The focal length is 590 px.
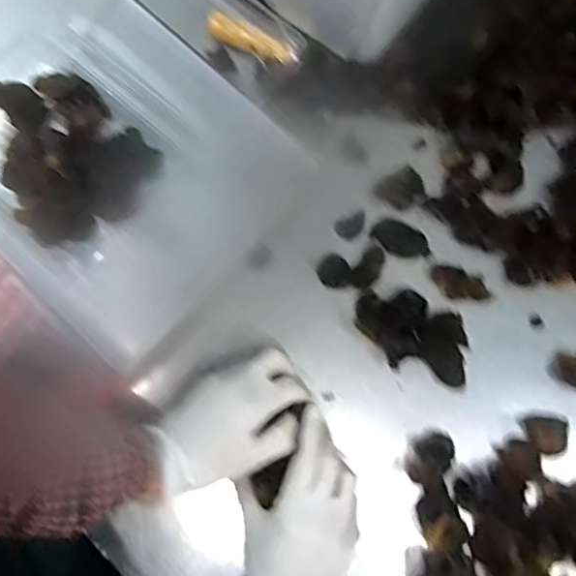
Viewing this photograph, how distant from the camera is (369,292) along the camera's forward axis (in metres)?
0.546

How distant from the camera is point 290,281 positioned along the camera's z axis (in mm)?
542

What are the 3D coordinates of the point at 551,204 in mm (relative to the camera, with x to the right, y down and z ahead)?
(240, -82, 587)

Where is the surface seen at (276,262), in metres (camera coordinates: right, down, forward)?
(-0.012, -0.024, 0.540)

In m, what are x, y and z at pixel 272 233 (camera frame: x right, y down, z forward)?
(-0.015, -0.051, 0.537)

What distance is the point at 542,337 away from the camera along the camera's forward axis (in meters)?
0.571

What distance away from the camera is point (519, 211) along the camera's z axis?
56.7 cm

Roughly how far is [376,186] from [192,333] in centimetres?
21.7

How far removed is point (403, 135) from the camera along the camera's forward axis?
56.4 centimetres

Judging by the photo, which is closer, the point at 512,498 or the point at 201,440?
the point at 201,440

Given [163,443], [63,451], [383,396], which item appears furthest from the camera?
[383,396]

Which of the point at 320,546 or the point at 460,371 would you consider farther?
the point at 460,371

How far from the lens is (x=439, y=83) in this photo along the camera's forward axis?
544 mm

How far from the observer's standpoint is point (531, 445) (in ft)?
1.815

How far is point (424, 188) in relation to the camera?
559 mm

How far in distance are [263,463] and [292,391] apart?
5.8 centimetres

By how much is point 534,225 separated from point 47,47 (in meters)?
0.454

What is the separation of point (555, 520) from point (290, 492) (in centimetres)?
22.3

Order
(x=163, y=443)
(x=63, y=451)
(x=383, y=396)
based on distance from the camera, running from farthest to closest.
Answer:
(x=383, y=396) → (x=163, y=443) → (x=63, y=451)

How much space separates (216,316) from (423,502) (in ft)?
0.735

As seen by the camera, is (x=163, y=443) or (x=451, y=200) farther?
(x=451, y=200)

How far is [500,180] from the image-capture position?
57.0 centimetres

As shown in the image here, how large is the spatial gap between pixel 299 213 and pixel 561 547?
1.090ft
